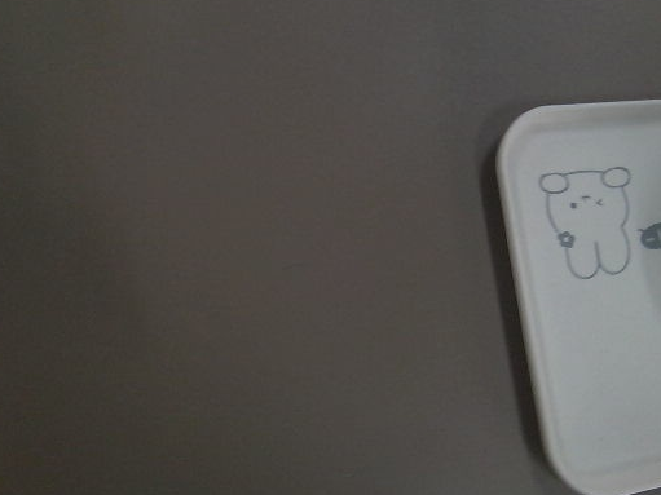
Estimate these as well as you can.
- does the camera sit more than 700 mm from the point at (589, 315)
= Nope
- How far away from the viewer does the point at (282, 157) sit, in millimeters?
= 319
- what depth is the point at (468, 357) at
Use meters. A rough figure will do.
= 0.33
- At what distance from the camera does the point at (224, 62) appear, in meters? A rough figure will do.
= 0.32
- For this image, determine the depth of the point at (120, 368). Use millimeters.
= 291
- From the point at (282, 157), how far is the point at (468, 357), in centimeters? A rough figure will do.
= 15
